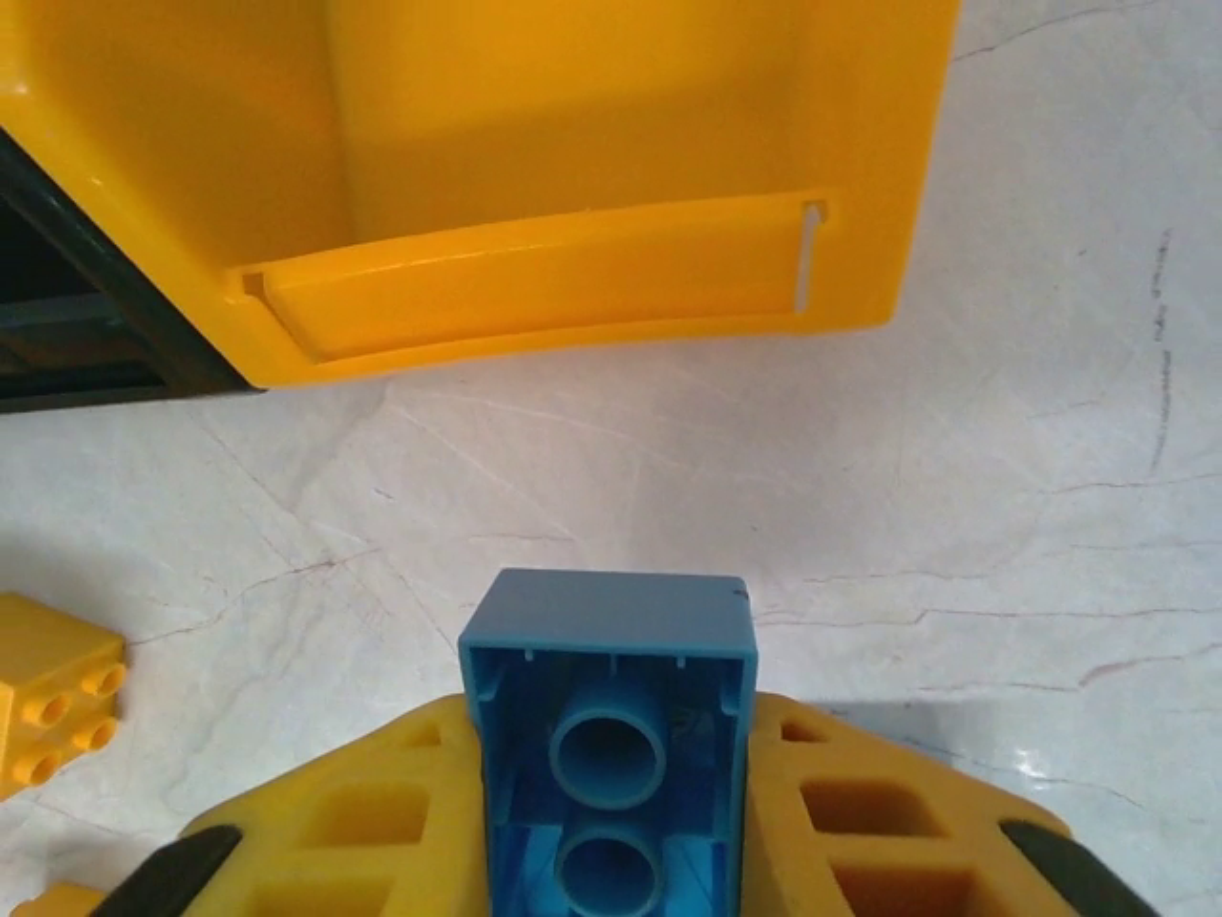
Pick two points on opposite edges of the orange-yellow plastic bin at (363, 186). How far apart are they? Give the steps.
Actual span ≈ 12.2 cm
Edge pixels: (67, 192), (919, 192)
Span in the image = 919 - 67 = 852 px
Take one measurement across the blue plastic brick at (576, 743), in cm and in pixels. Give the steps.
Actual span ≈ 2.7 cm
Edge pixels: (482, 743), (745, 743)
Span in the image = 745 - 482 = 263 px
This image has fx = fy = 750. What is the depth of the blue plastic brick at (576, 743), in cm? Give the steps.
Distance from the camera = focal length · actual span / span in the image = 750 · 2.7 / 263 = 7.7 cm
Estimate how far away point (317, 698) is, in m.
0.190
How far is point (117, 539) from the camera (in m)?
0.195
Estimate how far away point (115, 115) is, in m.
0.105
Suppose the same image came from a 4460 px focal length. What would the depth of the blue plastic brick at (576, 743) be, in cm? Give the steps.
Distance from the camera = focal length · actual span / span in the image = 4460 · 2.7 / 263 = 45.8 cm
